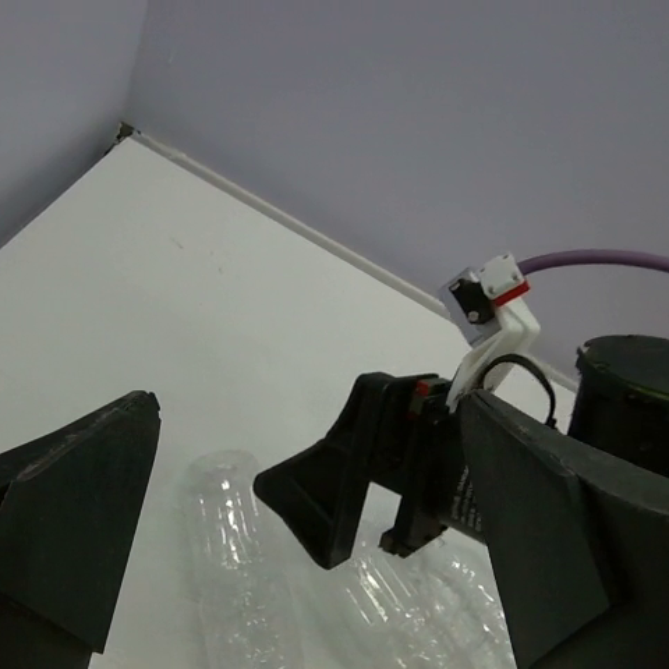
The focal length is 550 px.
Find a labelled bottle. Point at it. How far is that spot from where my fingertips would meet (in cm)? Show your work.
Where the fingertips would meet: at (310, 401), depth ~ 14.9 cm
Labelled bottle: at (245, 602), depth ~ 41.4 cm
Ahead = object depth - fingertip depth = 41.4 - 14.9 = 26.5 cm
Right of the fingertips ~ -5.9 cm
Down from the fingertips ~ 18.3 cm
Distance = sqrt(ahead**2 + right**2 + down**2) = sqrt(26.5**2 + (-5.9)**2 + 18.3**2) = 32.7 cm
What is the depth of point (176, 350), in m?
0.520
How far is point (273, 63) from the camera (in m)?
0.630
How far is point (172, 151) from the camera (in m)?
0.717
